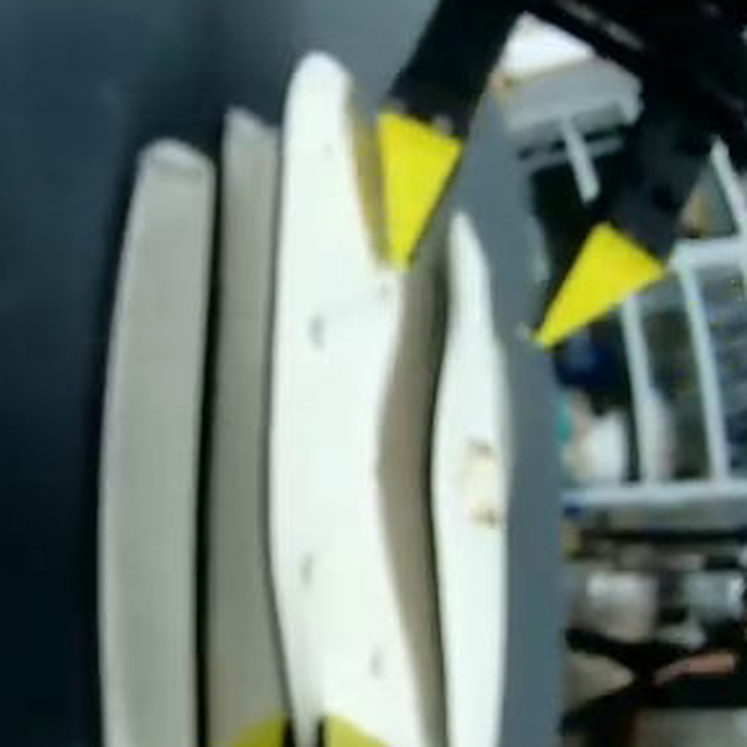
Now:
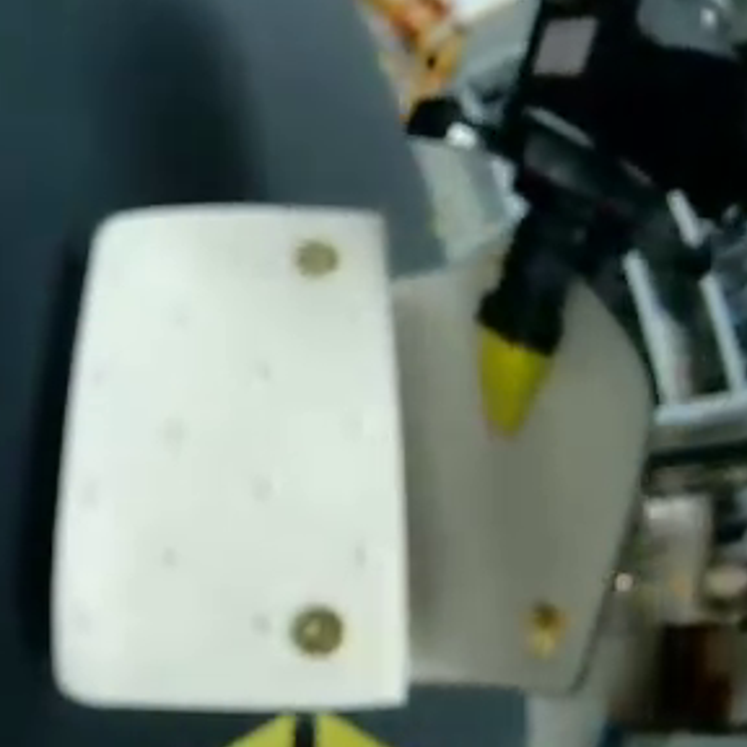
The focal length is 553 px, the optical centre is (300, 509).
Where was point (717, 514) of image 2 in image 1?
[660, 596]
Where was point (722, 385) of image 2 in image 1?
[701, 472]
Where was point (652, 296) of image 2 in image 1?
[647, 370]
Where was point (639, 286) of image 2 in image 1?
[632, 364]
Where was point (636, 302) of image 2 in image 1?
[626, 379]
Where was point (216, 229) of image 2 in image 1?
moved
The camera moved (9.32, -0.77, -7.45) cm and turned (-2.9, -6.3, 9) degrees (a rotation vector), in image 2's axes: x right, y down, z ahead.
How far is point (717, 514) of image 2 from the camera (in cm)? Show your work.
Same point in image 1: (660, 596)
Lens distortion: too large to triangulate
Depth ≈ 298.0 cm
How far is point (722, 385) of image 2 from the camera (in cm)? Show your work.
Same point in image 1: (701, 472)
Lens distortion: too large to triangulate
Depth ≈ 224.3 cm
